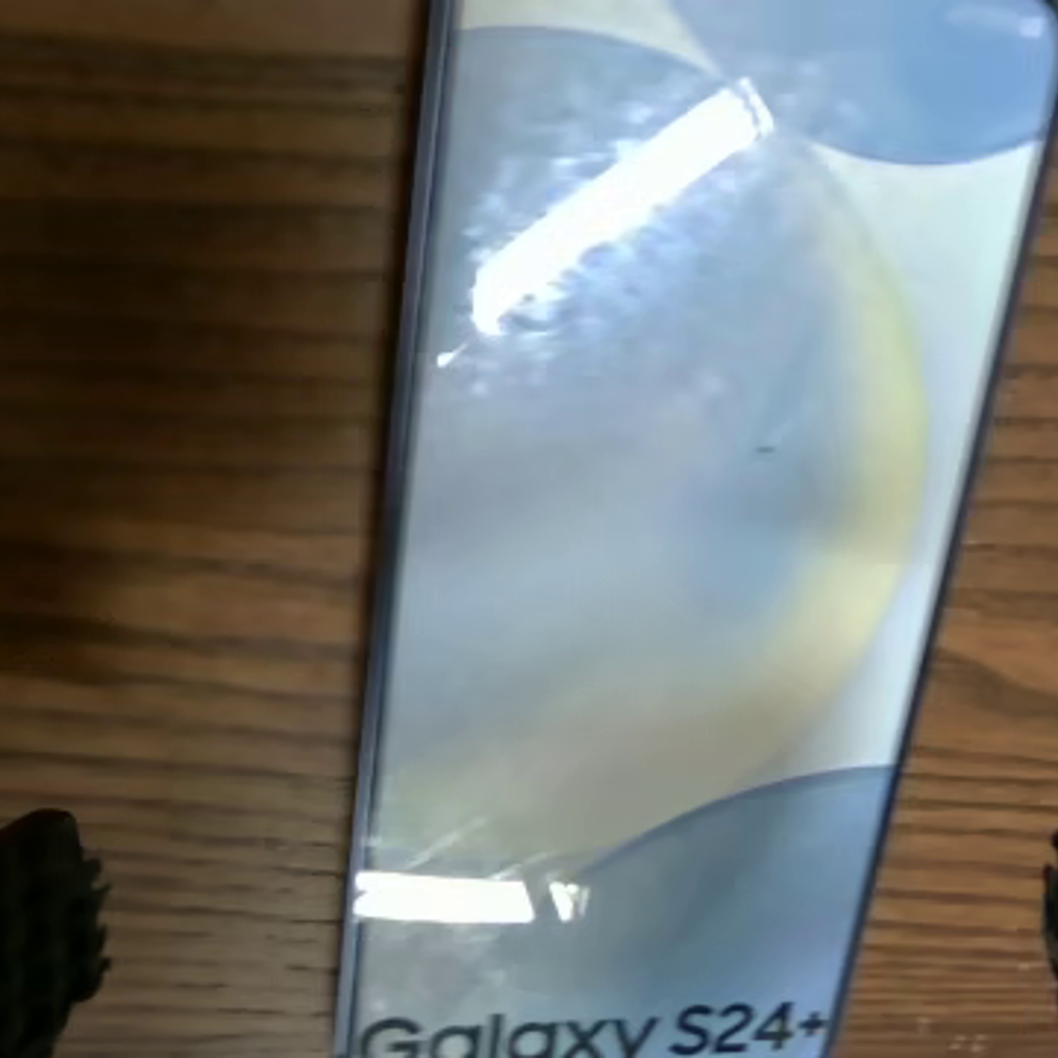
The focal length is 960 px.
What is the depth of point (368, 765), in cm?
12.0
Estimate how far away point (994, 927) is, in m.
0.16
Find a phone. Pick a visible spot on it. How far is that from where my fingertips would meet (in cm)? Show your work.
Where the fingertips would meet: at (538, 869), depth ≈ 9.5 cm
Phone: at (733, 174), depth ≈ 10.8 cm
Ahead = object depth - fingertip depth = 10.8 - 9.5 = 1.3 cm
Right of the fingertips ≈ 2.2 cm
Down from the fingertips ≈ -7.4 cm
Distance = √(ahead² + right² + down²) = √(1.3² + 2.2² + (-7.4)²) = 7.8 cm
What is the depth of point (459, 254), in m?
0.10
